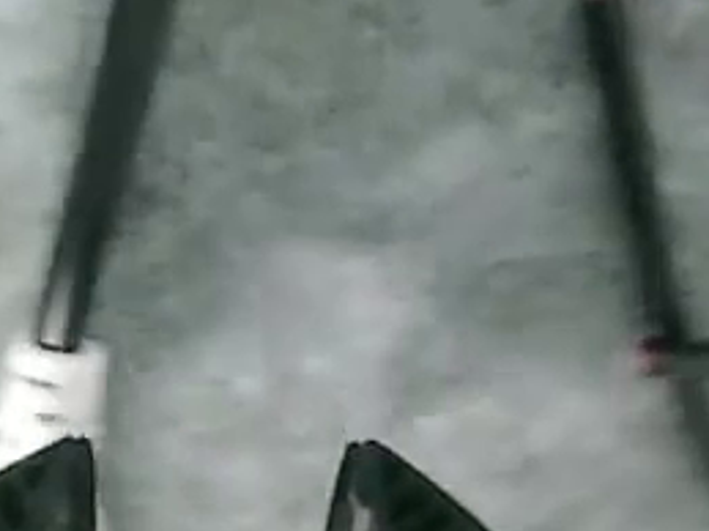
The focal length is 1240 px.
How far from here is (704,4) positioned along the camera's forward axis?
0.406 feet

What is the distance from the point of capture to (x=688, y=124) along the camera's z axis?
12.9 cm

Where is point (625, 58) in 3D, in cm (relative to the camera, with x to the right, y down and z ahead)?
(2.6, -2.0, 12.5)

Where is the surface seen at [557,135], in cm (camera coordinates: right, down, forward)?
(2.0, -1.3, 12.8)

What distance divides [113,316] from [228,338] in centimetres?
1.3

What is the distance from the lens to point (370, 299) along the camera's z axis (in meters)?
0.135

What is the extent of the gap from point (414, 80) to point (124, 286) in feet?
0.122

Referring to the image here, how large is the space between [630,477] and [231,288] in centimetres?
5.1

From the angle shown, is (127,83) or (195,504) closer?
(127,83)

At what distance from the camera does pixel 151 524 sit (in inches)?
5.76

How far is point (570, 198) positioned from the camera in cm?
13.2

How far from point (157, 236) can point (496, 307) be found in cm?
3.7

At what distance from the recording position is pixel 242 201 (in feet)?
0.420

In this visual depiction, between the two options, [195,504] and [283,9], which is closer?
[283,9]

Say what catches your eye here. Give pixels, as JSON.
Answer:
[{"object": "white plug", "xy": [45, 422]}]

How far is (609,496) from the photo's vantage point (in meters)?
0.149

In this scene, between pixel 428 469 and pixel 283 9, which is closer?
pixel 283 9

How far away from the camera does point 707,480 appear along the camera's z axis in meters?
0.149
